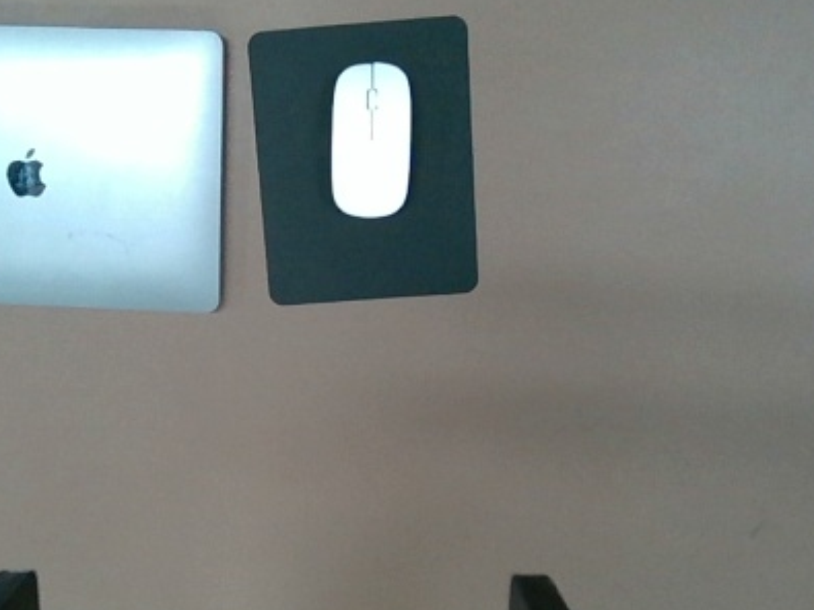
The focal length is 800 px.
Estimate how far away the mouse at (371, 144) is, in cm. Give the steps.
Actual size ≈ 11.4 cm
Endpoints: (371, 62), (371, 217)
Apparent size = 217 - 62 = 155 px
Depth = focal length × actual size / apparent size = 800 × 11.4 / 155 = 58.8 cm
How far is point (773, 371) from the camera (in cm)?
63.4
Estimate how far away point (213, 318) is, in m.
0.639
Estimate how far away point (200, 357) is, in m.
0.645
